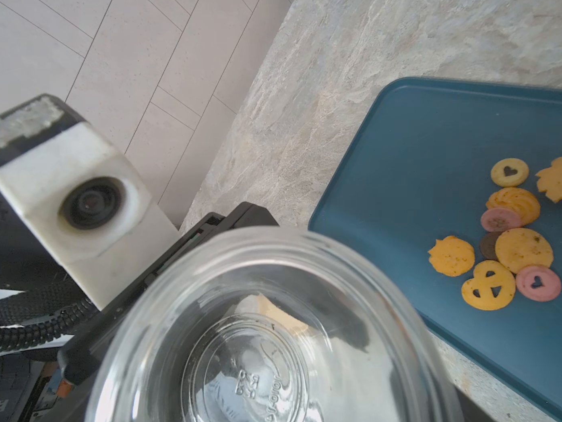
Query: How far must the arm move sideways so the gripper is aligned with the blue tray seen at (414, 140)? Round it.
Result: Right 8 inches.
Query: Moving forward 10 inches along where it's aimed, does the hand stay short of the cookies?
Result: No.
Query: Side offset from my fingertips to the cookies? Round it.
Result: Right 10 inches.
